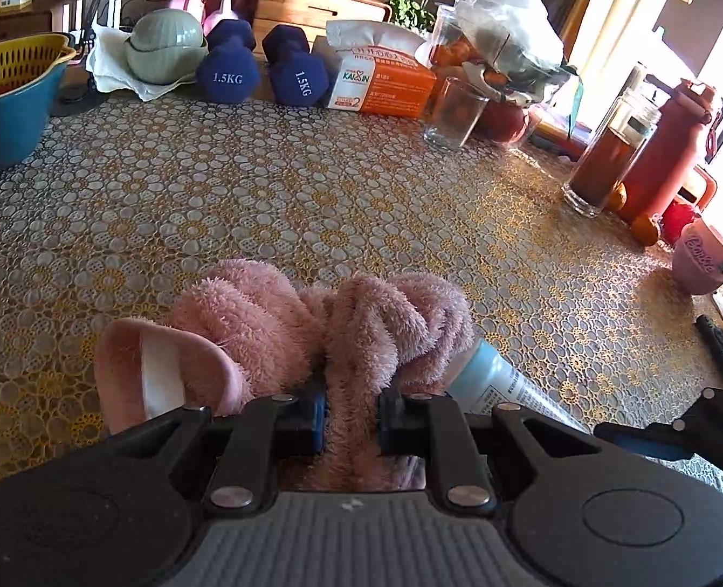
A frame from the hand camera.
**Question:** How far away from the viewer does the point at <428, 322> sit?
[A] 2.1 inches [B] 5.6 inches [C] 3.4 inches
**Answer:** [B]

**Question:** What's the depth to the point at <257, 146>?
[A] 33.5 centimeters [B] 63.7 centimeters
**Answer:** [A]

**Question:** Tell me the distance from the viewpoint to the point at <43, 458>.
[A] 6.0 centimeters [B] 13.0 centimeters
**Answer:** [B]

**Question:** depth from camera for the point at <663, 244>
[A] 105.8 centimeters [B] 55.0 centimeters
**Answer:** [B]

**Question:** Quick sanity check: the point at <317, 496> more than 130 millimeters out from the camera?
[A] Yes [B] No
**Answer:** [B]

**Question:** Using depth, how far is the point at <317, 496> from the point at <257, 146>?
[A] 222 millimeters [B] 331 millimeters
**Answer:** [B]

